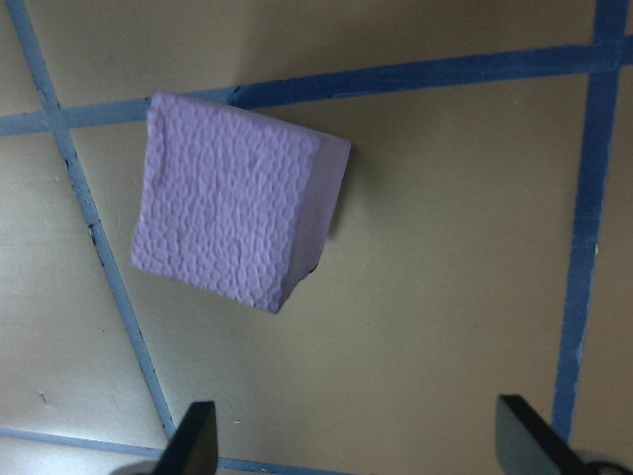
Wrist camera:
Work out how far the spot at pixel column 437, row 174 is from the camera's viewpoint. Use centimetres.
Approximately 19.0 cm.
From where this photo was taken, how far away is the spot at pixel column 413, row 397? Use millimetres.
The spot at pixel column 413, row 397 sits about 247 mm away.
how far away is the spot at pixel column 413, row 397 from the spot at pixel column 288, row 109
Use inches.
About 6.4 in.
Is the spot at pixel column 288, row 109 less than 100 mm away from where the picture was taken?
Nope
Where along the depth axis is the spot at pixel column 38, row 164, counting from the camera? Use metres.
It's roughly 0.238 m from the lens.
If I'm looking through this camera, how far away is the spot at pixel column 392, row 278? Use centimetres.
It's about 21.8 cm away.
